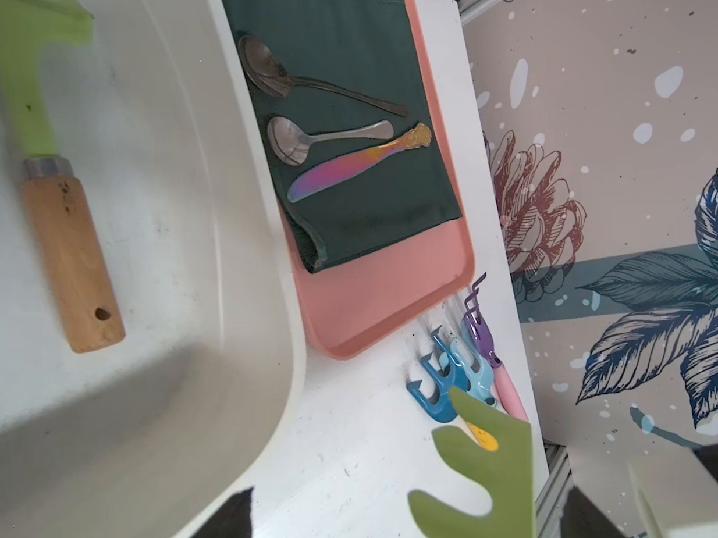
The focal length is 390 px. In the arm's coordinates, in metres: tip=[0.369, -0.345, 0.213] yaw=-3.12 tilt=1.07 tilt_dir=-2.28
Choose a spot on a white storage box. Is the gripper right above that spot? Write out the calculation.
White storage box: pixel (274, 282)
Where the gripper would land: (139, 444)
Offset right in the picture ~ 0.032 m
Offset up in the picture ~ 0.078 m
Picture right, in the arm's axes = (cos(yaw), sin(yaw)) = (cos(-3.12), sin(-3.12)) = (-1.000, -0.022)
Picture up, in the arm's axes = (-sin(yaw), cos(yaw)) = (0.022, -1.000)
Move = offset right * picture right + offset up * picture up = 0.032 * (-1.000, -0.022) + 0.078 * (0.022, -1.000) = (-0.030, -0.079) m
New position = tip + move = (0.369, -0.345) + (-0.030, -0.079) = (0.339, -0.424) m
Length of the move = sqrt((-0.030)**2 + (-0.079)**2) = 0.085 m
Lined up (within 0.02 m)? 0.085 >= 0.02, so no
